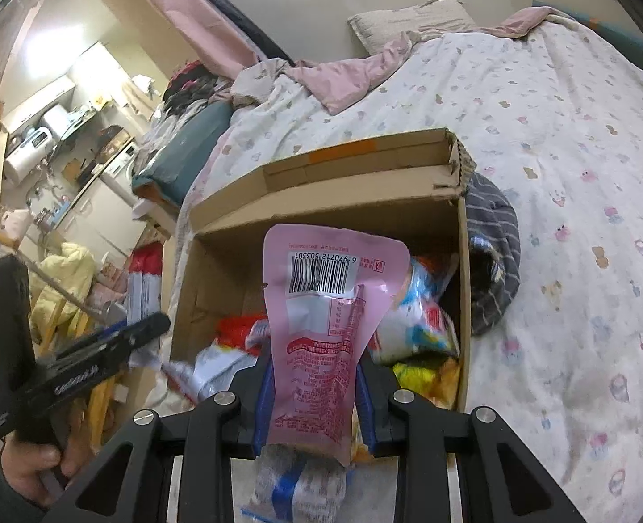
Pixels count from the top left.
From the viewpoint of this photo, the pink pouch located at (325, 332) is 10.0 cm away.
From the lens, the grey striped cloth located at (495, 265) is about 20.1 cm away.
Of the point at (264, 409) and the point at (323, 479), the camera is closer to the point at (264, 409).
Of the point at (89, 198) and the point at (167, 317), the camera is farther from the point at (89, 198).
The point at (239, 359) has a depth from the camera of 23.1 cm.
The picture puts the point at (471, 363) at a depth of 22.0 cm.
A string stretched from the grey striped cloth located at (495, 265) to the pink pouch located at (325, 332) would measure 17.9 cm.
